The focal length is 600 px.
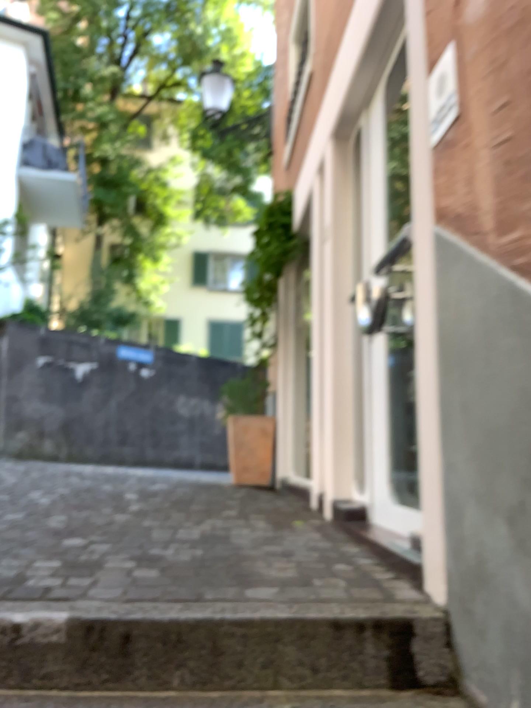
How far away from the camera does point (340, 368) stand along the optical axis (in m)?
3.08

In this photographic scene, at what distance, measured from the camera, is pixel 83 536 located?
89.2 inches

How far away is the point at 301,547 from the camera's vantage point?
7.03ft

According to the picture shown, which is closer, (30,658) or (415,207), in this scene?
(30,658)

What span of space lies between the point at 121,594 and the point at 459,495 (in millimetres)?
884

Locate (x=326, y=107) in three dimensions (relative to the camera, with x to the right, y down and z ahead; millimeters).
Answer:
(330, -1348, 3338)

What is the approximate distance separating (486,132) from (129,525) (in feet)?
6.57

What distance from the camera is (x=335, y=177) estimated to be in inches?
130

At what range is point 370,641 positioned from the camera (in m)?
1.44

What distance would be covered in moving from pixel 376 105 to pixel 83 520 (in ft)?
7.38

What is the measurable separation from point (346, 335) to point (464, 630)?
5.98 feet

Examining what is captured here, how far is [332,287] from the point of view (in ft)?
10.6

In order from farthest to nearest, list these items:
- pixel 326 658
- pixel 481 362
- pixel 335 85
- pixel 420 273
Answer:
pixel 335 85 → pixel 420 273 → pixel 326 658 → pixel 481 362

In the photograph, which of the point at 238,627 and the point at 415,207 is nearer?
the point at 238,627

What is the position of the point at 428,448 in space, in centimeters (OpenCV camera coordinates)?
(43, 26, 162)

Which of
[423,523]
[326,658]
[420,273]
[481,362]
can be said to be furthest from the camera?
[420,273]

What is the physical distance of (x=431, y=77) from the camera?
1719 mm

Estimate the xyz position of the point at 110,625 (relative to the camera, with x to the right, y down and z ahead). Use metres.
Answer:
(-0.36, 0.63, 1.40)

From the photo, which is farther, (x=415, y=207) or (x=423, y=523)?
(x=415, y=207)

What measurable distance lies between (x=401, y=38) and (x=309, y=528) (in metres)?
2.01

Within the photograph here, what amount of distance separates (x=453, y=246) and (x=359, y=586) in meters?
0.95

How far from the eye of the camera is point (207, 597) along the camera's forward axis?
1539 millimetres

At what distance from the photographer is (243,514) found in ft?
9.71
